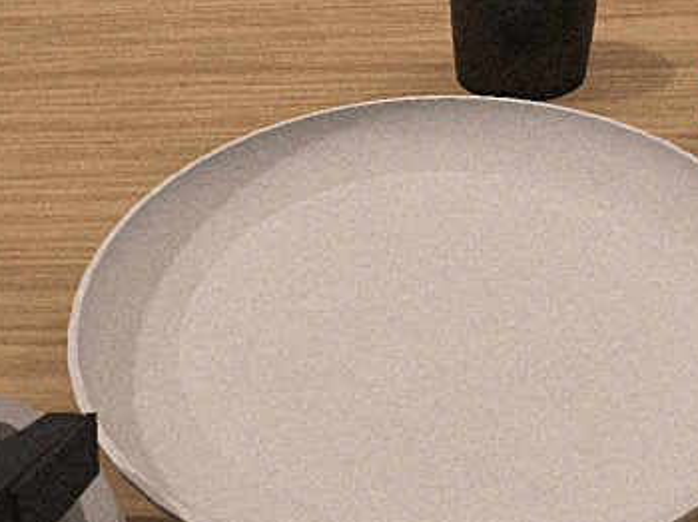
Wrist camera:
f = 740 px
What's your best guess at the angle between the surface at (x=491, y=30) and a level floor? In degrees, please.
About 88 degrees.
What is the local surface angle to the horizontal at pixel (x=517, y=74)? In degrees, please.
About 86 degrees.
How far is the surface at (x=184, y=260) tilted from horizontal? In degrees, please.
About 28 degrees.
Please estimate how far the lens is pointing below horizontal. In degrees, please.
About 38 degrees.
